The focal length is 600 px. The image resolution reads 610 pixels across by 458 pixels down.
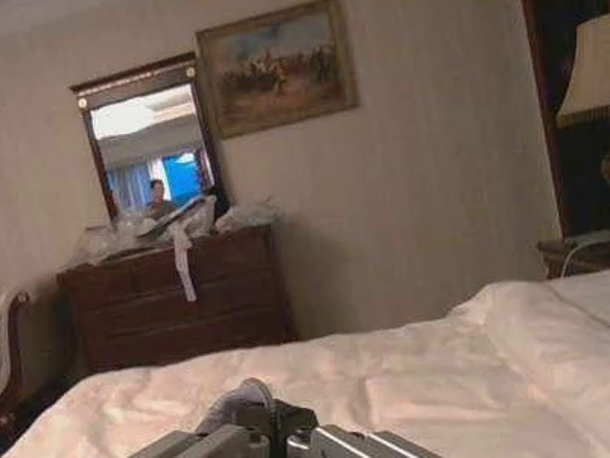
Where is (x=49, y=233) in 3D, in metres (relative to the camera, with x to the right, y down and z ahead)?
(-1.583, 0.024, 3.558)

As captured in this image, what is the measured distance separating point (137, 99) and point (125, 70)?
20.1 centimetres

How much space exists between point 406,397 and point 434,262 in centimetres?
259.7

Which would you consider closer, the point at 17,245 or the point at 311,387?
the point at 311,387

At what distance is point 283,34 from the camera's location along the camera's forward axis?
11.458 feet

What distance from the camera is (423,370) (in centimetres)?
120.4

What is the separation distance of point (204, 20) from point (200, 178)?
90.4 centimetres

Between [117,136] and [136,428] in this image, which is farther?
[117,136]

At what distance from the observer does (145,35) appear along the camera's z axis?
349.5 centimetres

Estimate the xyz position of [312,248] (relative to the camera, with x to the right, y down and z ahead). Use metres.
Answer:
(0.039, 0.122, 3.584)

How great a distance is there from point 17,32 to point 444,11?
2.479 meters

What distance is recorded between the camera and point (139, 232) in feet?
10.256

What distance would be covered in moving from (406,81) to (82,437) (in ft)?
9.404

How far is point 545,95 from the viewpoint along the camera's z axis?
3.406 meters

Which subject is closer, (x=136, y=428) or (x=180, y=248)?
(x=136, y=428)

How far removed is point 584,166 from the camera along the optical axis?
3345 millimetres

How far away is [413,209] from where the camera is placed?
357.8 cm

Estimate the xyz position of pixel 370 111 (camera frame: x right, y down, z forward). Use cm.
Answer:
(36.4, -66.3, 353.9)

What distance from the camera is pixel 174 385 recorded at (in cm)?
143.7

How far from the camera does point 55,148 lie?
3.528m

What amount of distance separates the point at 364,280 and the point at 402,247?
295 millimetres
